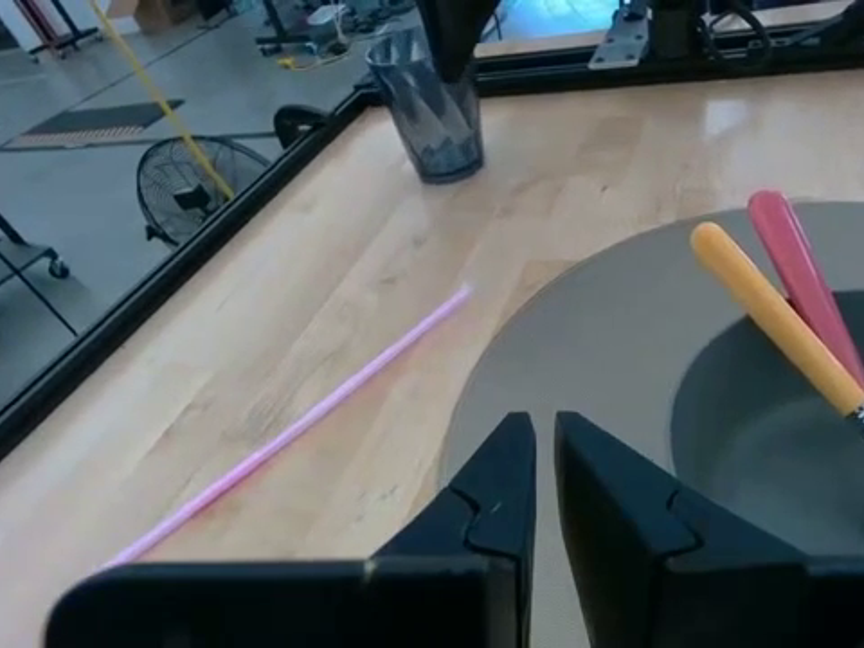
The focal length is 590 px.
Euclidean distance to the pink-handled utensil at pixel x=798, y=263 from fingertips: 7.3 inches
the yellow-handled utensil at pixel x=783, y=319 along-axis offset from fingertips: 5.0 inches
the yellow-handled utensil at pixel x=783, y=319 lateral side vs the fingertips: right
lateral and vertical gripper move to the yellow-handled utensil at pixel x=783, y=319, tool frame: 4.4 inches right, then 0.8 inches down
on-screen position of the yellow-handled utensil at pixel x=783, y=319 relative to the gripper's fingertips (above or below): above
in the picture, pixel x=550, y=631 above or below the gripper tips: below
